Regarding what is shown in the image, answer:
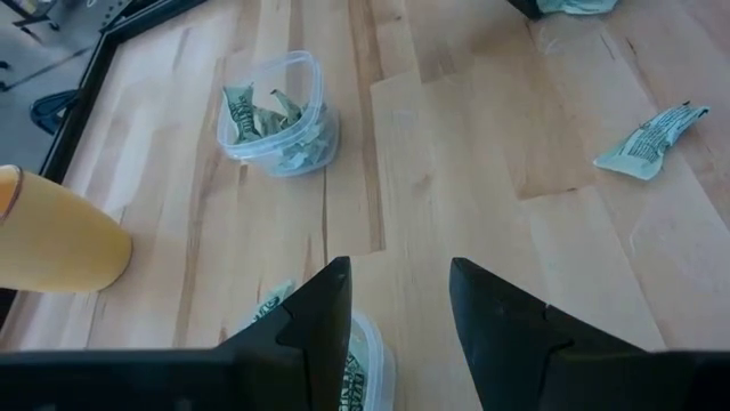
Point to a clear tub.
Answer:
(367, 356)

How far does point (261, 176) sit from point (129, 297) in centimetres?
15.4

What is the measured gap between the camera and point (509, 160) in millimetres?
241

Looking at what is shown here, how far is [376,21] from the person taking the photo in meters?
0.36

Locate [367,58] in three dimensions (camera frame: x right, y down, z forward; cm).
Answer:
(0.0, -13.7, 33.7)

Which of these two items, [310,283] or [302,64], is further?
[302,64]

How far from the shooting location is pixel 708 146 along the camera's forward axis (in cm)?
20.0

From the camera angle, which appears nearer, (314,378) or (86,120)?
(314,378)

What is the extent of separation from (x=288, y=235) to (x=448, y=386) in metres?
0.15

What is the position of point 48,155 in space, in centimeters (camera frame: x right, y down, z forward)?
(-39.8, -6.6, 45.4)

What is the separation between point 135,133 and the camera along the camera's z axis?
431 millimetres

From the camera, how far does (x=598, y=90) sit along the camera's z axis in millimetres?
239

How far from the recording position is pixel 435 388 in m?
0.20

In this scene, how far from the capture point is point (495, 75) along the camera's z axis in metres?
0.28

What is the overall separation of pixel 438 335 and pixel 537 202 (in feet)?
0.32

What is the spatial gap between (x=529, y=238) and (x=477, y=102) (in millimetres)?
112

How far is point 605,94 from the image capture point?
0.24 meters

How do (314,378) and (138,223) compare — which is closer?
(314,378)
